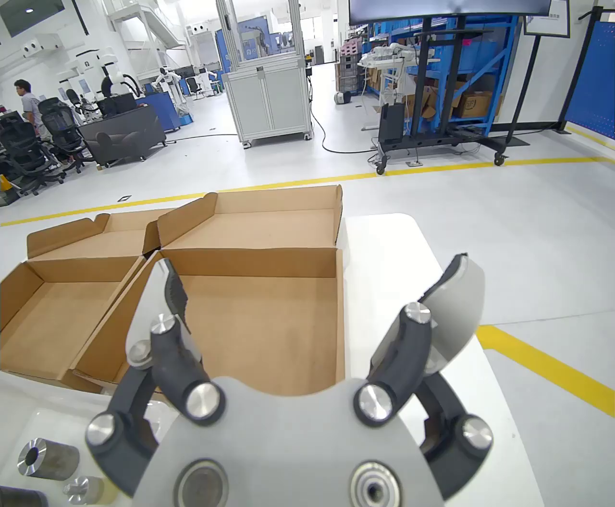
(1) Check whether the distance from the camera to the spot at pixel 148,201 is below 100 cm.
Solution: no
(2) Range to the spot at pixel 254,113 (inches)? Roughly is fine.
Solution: 81 in
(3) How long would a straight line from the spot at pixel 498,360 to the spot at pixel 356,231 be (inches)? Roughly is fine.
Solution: 26 in
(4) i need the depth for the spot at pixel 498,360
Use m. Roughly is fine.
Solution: 0.65 m
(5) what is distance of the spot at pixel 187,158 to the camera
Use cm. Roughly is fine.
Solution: 244 cm
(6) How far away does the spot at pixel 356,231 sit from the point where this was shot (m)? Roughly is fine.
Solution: 0.46 m
